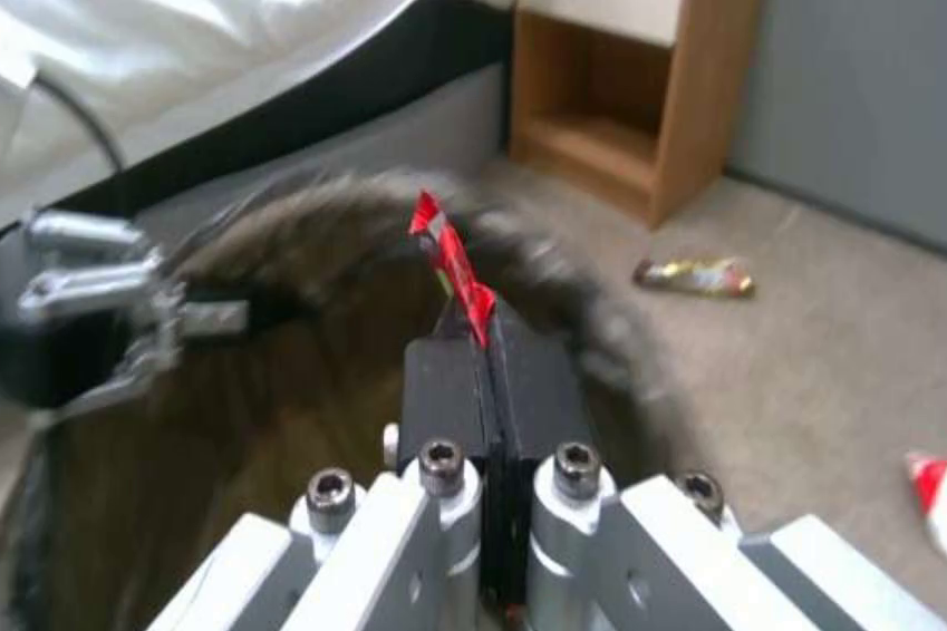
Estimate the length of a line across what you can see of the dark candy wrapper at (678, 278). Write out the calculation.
Actual size ~ 20.0 cm
Endpoints: (633, 278), (751, 278)
Size in pixels = 751 - 633 = 118 px
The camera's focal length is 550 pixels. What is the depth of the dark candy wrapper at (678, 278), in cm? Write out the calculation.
Distance = focal length * actual size / size in pixels = 550 * 20.0 / 118 = 93.2 cm
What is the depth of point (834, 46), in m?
1.03
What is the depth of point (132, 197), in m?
0.81
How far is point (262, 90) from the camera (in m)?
0.85
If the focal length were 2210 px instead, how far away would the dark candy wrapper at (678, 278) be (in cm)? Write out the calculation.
Distance = focal length * actual size / size in pixels = 2210 * 20.0 / 118 = 374.6 cm
